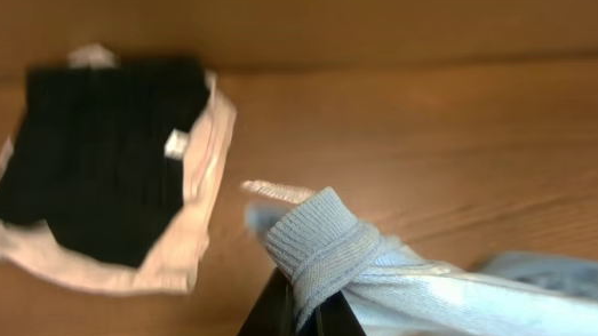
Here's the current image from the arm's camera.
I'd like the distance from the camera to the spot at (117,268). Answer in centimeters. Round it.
43
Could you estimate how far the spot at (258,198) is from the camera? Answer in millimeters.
538
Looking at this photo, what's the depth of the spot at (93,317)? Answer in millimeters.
471
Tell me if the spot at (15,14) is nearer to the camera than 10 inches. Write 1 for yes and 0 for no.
0
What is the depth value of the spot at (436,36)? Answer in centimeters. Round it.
56
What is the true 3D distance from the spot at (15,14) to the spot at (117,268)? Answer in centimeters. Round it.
33
